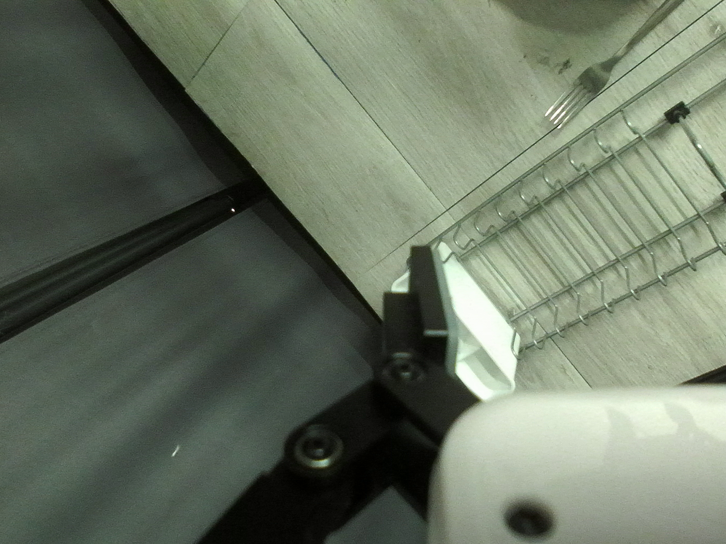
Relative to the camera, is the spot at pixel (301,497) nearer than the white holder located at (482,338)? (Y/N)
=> Y
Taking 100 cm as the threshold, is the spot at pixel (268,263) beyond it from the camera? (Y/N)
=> N
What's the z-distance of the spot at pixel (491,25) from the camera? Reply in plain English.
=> 50.2 cm from the camera.
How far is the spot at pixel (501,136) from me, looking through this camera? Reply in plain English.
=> 53.8 cm or so.
